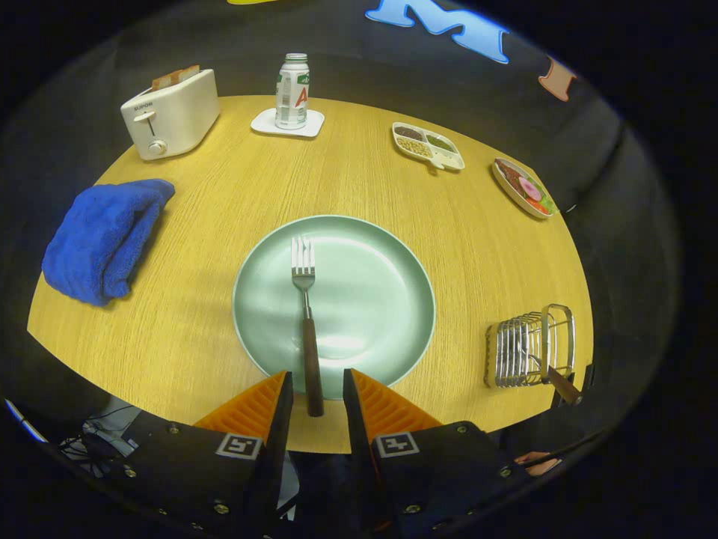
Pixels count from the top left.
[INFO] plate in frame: Yes.
